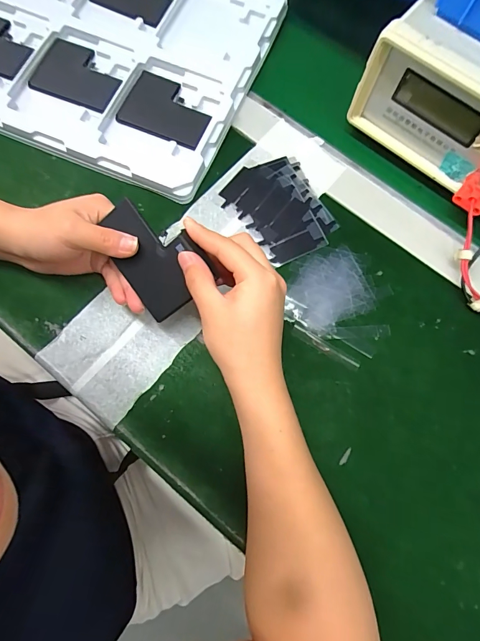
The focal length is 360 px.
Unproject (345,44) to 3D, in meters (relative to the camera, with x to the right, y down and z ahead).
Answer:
(0.127, -0.332, 0.443)

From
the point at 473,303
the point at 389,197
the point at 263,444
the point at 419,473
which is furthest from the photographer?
the point at 389,197

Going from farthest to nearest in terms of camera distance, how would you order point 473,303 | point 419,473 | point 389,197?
1. point 389,197
2. point 473,303
3. point 419,473

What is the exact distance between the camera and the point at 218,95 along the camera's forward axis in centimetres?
37.5

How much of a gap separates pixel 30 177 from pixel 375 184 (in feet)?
1.129

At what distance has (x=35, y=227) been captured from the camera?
26.8 cm

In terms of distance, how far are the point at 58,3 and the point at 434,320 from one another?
519 millimetres

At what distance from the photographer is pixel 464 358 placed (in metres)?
0.330

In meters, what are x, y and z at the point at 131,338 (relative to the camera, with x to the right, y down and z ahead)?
(-0.095, 0.016, 0.315)

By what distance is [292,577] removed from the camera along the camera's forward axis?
0.217 metres

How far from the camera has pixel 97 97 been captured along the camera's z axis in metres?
0.370

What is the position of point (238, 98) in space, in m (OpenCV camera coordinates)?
(-0.002, -0.229, 0.379)

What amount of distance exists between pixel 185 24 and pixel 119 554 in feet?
1.902

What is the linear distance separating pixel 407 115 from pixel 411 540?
0.367 m

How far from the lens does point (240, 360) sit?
0.784 feet

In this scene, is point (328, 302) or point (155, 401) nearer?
point (155, 401)

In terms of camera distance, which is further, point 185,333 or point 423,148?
point 423,148

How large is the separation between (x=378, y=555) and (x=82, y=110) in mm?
481

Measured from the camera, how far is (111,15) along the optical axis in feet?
1.301

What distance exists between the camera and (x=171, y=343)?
31.7 centimetres

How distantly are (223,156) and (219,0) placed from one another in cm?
19.6

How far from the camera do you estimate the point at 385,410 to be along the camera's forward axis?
31.0 centimetres

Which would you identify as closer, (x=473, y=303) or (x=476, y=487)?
(x=476, y=487)
